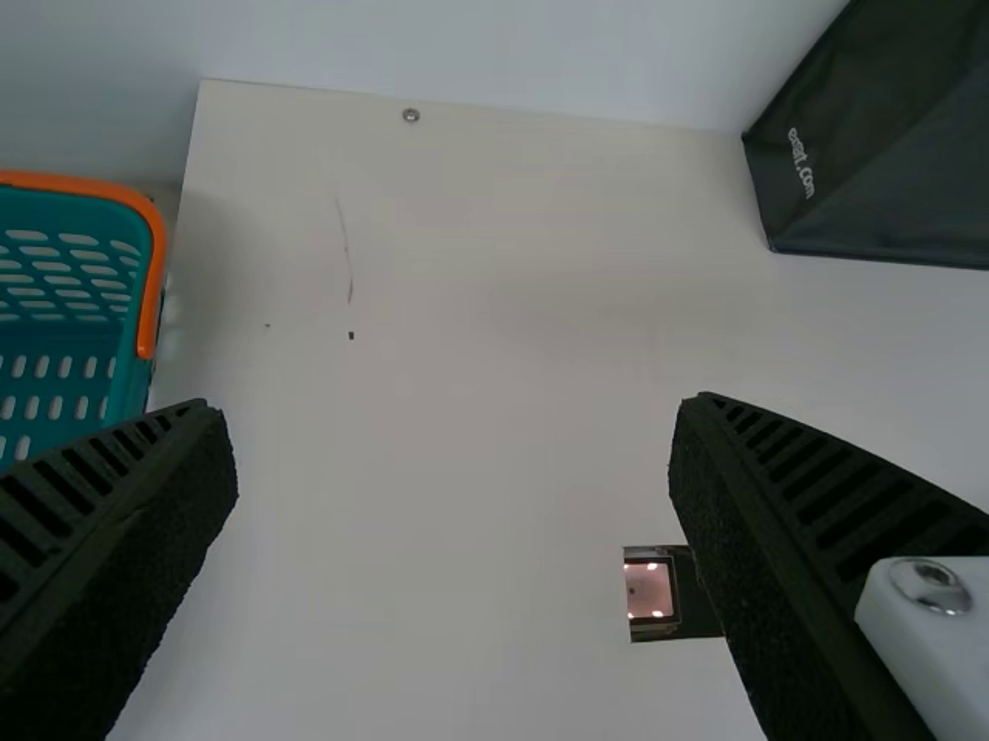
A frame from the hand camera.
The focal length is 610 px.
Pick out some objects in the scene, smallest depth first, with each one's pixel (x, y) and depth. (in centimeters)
black fabric bag: [876, 144]; 43.0 cm
teal plastic basket: [76, 292]; 47.8 cm

